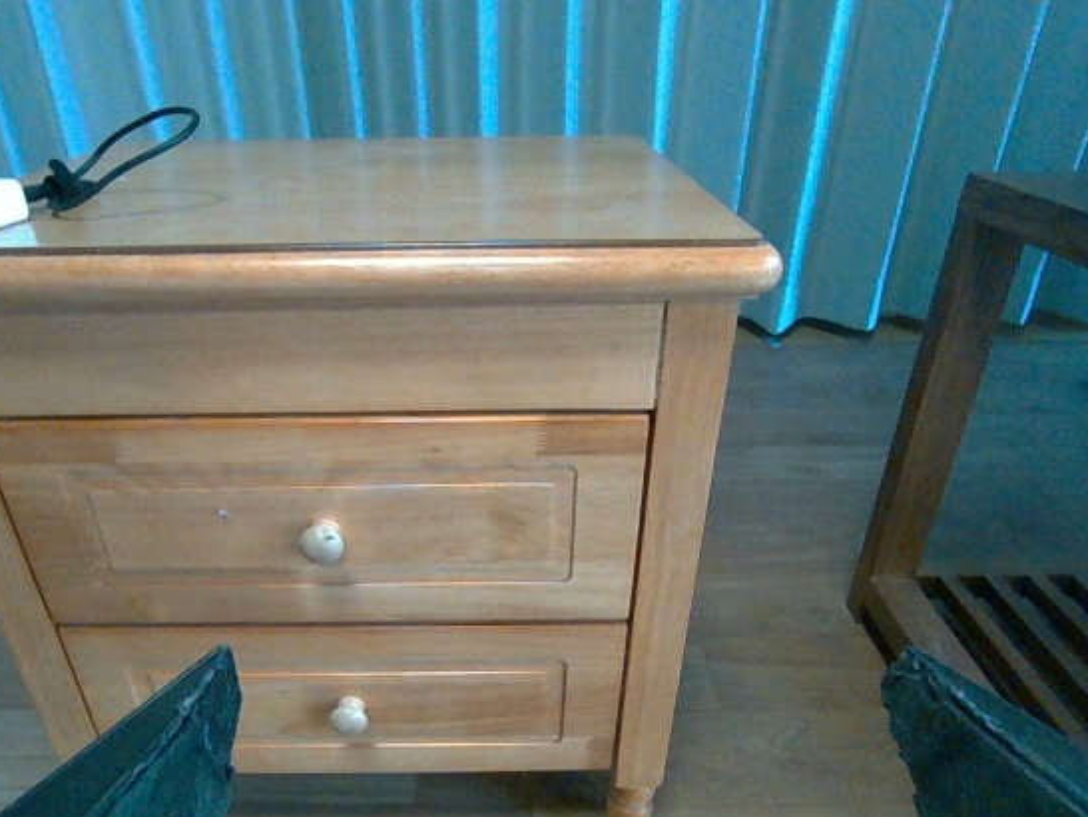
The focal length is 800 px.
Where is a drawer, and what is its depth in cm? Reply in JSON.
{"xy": [152, 519], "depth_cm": 46.8}
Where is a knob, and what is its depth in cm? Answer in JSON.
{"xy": [347, 718], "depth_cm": 53.7}
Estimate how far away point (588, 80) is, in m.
1.365
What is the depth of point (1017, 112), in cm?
141.2
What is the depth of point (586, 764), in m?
0.590
